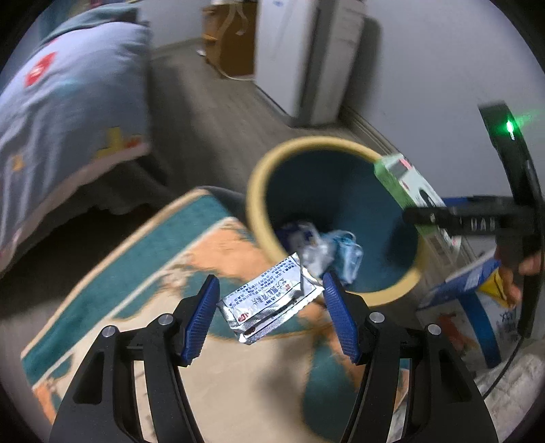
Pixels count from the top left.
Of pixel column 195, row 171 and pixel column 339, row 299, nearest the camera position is pixel column 339, row 299.
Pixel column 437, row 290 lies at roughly 0.417 m from the camera.
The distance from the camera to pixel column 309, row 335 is 0.197 m.
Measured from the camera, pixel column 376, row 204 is 0.353 m away.
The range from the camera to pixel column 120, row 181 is 0.326 m.
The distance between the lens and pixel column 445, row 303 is 0.329 m.
